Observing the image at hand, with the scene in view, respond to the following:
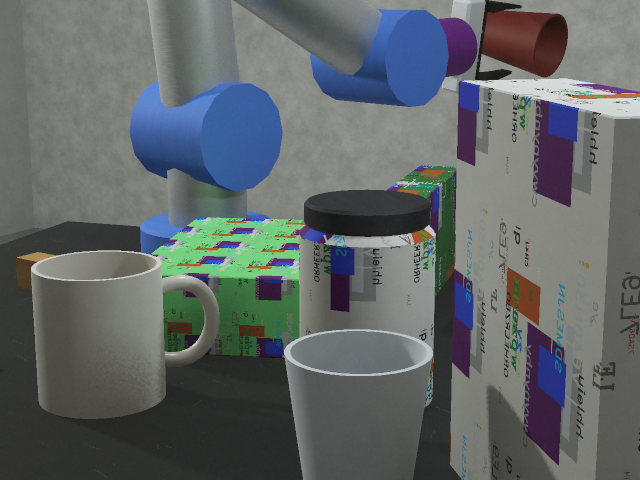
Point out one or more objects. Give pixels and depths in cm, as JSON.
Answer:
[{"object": "mug", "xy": [108, 332], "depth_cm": 68.3}]

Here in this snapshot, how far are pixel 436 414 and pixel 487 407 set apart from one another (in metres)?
0.142

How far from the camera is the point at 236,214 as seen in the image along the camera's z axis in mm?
1082

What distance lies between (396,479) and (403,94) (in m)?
0.677

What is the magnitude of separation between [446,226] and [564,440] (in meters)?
0.534

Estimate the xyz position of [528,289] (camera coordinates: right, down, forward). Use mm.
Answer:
(93, 22, 500)

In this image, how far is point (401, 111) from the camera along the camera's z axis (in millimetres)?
3436

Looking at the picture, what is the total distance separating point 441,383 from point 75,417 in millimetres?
240

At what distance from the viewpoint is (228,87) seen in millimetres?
1030

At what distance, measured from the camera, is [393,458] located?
21.36 inches

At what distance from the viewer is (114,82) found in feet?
12.959

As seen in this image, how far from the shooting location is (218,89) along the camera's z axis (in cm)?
103.4

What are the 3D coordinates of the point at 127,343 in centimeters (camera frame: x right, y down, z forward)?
(-11.8, 6.3, 69.0)

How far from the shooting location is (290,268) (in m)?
0.821

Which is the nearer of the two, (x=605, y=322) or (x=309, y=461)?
(x=605, y=322)

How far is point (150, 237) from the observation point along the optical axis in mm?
1068

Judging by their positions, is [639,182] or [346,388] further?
[346,388]

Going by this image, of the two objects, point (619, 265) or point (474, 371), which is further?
point (474, 371)
